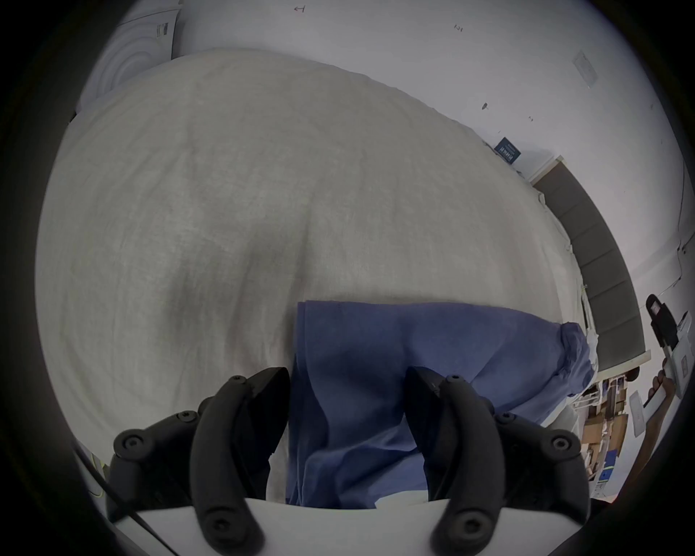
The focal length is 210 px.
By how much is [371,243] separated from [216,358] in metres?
0.14

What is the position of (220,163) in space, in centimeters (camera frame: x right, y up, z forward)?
(-11.4, 10.3, 14.1)

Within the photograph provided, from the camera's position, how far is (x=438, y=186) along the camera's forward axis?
9.94 inches

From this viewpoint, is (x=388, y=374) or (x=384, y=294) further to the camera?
(x=384, y=294)

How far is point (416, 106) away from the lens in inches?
19.85

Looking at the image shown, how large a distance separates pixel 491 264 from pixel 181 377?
1.072ft

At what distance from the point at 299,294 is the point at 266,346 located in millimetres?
38

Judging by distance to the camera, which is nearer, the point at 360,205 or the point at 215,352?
the point at 215,352

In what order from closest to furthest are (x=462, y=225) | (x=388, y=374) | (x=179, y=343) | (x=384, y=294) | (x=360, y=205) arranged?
(x=179, y=343)
(x=388, y=374)
(x=384, y=294)
(x=360, y=205)
(x=462, y=225)

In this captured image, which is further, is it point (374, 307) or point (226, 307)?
point (374, 307)

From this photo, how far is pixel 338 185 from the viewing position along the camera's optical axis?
0.584ft

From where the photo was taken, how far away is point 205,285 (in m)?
0.10

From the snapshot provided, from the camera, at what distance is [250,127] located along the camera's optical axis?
17.3 cm

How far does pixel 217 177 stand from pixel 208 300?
10.6 centimetres

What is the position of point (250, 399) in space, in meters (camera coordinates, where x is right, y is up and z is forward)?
(-0.040, -0.049, 0.068)

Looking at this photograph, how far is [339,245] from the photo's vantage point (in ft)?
0.49

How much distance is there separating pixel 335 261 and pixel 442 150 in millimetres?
378

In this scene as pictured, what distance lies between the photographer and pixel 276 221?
0.457 ft

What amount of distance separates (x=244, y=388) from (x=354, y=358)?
0.07 meters

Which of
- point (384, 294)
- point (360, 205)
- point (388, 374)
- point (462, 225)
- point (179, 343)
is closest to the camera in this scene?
point (179, 343)

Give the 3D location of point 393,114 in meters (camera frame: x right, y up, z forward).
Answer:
(0.095, 0.348, 0.337)

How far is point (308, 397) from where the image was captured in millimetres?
108

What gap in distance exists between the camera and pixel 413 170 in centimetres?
24.4
